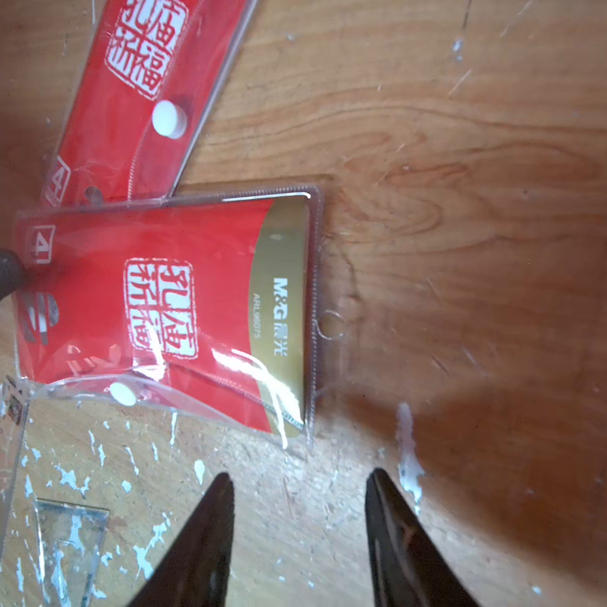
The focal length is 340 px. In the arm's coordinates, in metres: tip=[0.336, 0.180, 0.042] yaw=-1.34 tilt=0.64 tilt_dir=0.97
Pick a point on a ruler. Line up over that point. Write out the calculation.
Ruler: pixel (14, 403)
Going straight down, the gripper lands at: (339, 449)
Gap right in the image: about -0.220 m
Gap up in the image: about -0.016 m, after correcting for the viewing angle (in raw pixels, the point is above the landing spot)
Image right, in the arm's axes = (cos(yaw), sin(yaw)) = (cos(-1.34), sin(-1.34)) = (0.229, -0.973)
Image up, in the arm's axes = (-sin(yaw), cos(yaw)) = (0.973, 0.229)
Move = gap right * image right + gap up * image up = -0.220 * (0.229, -0.973) + (-0.016) * (0.973, 0.229) = (-0.066, 0.210) m
New position = tip + move = (0.336, 0.180) + (-0.066, 0.210) = (0.270, 0.390) m
Distance to move = sqrt((-0.066)^2 + 0.210^2) = 0.220 m
Lined up before the move (within 0.02 m)? 0.220 >= 0.02, so no
